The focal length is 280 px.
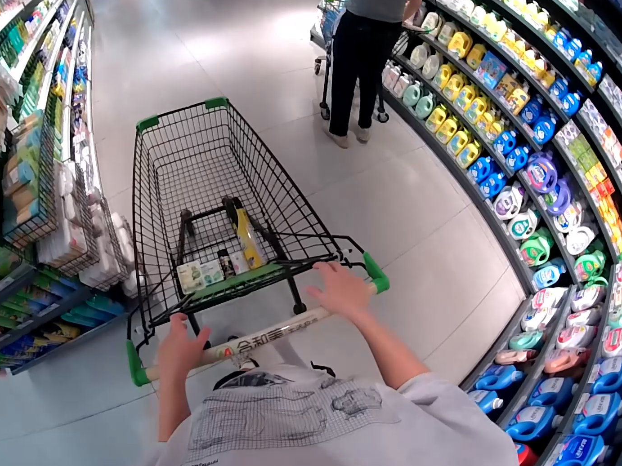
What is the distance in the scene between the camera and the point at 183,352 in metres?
0.38

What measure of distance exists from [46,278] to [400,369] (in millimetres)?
972

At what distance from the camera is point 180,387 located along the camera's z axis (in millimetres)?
340

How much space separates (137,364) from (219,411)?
247mm

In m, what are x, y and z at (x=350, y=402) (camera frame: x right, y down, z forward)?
(0.048, 0.181, 0.255)

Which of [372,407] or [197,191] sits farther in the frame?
[197,191]

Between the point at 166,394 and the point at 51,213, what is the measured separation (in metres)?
0.49

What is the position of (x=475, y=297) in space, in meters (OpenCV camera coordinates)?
(1.161, 0.436, 1.646)

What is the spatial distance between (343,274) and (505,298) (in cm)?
196.3

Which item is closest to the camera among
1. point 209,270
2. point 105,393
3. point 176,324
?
point 176,324

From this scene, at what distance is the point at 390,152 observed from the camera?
2.04m

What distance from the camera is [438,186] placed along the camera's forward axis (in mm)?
2004

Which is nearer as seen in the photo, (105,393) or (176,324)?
(176,324)

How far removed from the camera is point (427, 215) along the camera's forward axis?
184.9cm

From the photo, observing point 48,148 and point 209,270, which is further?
point 209,270

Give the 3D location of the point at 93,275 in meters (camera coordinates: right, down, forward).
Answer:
(-0.712, 0.138, 0.696)

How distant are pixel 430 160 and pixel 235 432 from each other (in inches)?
91.83

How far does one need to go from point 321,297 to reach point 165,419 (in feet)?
1.14

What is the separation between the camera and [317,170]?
177.0 cm

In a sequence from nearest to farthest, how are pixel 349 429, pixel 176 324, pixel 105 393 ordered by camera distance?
pixel 349 429 < pixel 176 324 < pixel 105 393

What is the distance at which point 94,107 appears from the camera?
1799mm

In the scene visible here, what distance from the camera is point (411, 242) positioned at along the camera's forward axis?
1729 millimetres

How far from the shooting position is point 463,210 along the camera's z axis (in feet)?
6.50
